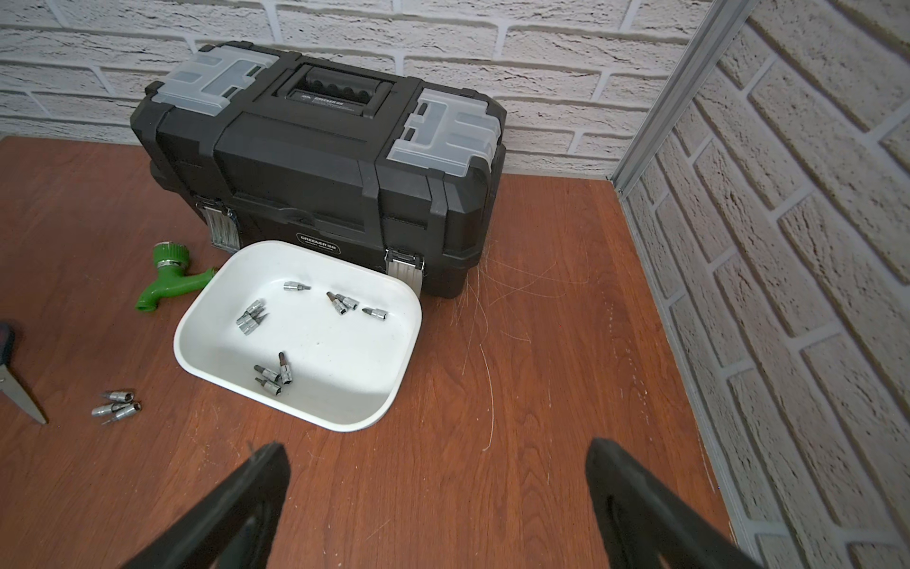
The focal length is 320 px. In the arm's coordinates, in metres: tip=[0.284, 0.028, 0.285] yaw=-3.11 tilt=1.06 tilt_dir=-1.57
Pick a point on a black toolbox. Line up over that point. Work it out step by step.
Black toolbox: at (346, 160)
Where the gripper would land: (425, 495)
Offset right in the picture ≈ -0.090 m
Offset up in the picture ≈ 0.254 m
Picture right, in the arm's axes = (cos(yaw), sin(yaw)) = (cos(-3.11), sin(-3.11)) = (-1.000, -0.032)
Picture up, in the arm's axes = (-sin(yaw), cos(yaw)) = (0.032, -1.000)
Move = offset right · picture right + offset up · picture up = -0.090 · (-1.000, -0.032) + 0.254 · (0.032, -1.000) = (0.098, -0.251) m
New position = tip + move = (0.284, 0.028) + (0.098, -0.251) = (0.382, -0.223) m
Length of the move = √(0.098² + (-0.251)²) = 0.269 m
Already lined up (within 0.02 m)? 0.269 ≥ 0.02, so no
